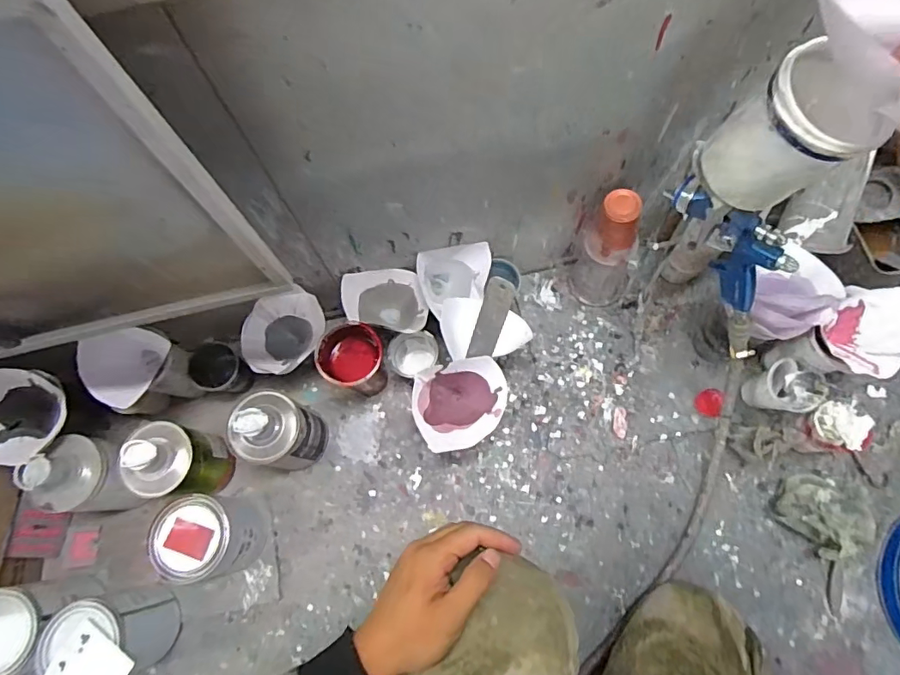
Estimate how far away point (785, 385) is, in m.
0.706
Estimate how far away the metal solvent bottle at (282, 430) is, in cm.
73.2
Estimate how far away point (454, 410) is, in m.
0.630
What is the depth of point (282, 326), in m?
0.715
